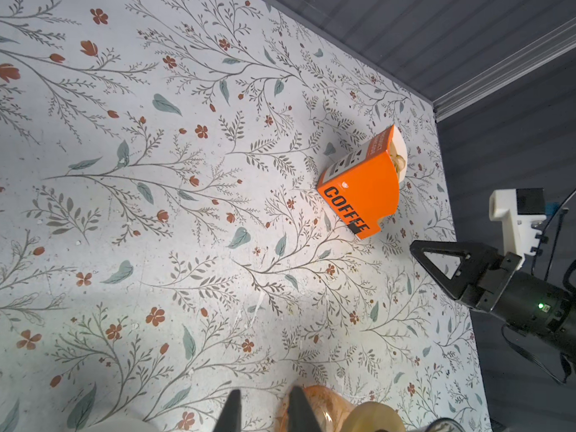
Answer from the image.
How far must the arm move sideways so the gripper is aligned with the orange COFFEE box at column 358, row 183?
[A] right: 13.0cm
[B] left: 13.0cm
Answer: A
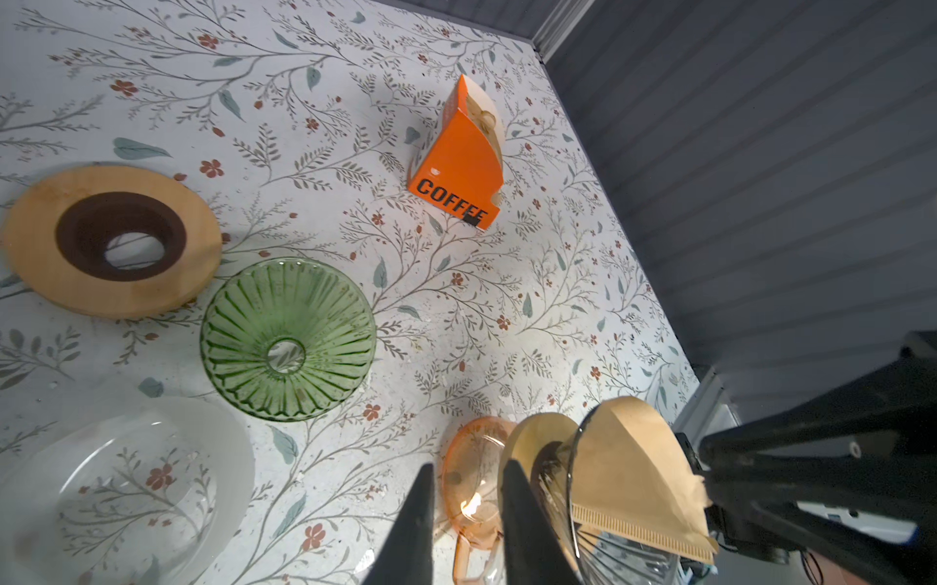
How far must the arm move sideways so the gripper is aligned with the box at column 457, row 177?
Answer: Left: 0.8cm.
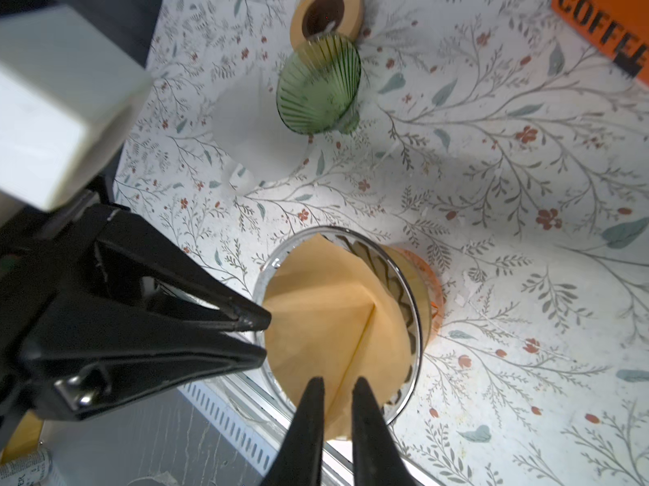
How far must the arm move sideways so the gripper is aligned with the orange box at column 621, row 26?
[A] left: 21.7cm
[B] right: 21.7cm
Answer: B
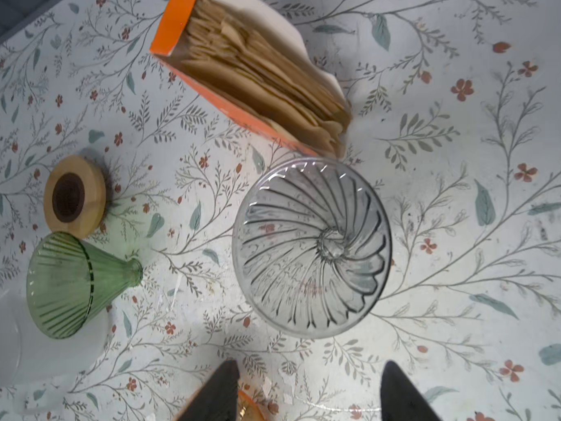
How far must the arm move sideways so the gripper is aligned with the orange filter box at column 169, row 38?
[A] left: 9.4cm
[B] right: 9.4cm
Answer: A
